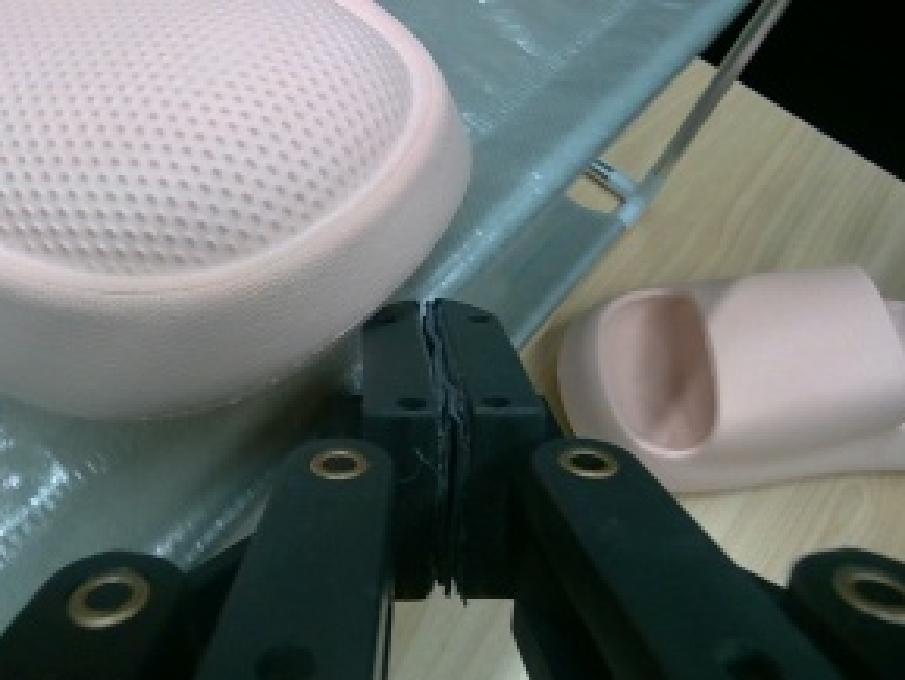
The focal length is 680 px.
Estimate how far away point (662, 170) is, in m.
0.38
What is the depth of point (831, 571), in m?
0.06
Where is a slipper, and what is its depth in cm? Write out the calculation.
Location: (771, 377)
Edges: (790, 274), (807, 474)
Apparent span = √((807 - 790)² + (474 - 274)²) = 201 px
Physical span ≈ 9.3 cm
Distance from the camera = focal length · physical span / apparent span = 680 · 9.3 / 201 = 31.5 cm
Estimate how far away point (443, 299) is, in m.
0.12
